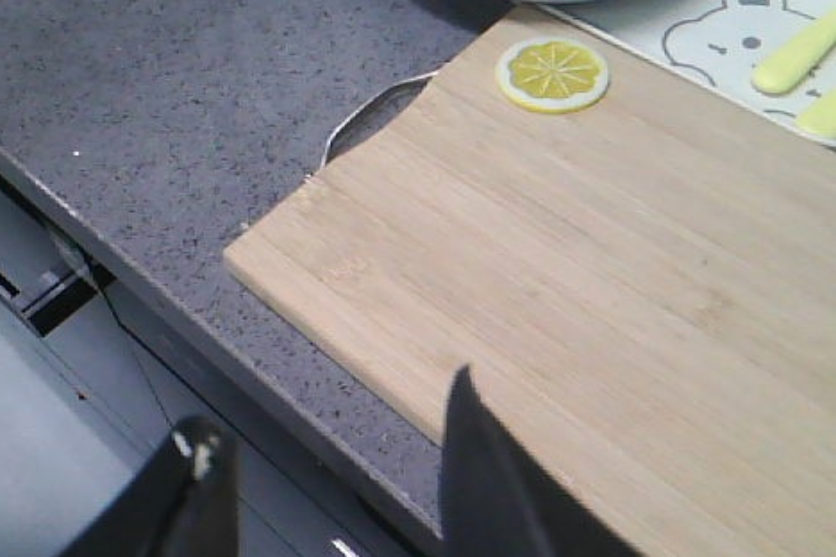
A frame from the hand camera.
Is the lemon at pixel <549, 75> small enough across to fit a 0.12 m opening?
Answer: Yes
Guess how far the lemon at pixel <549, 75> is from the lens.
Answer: 46.6 cm
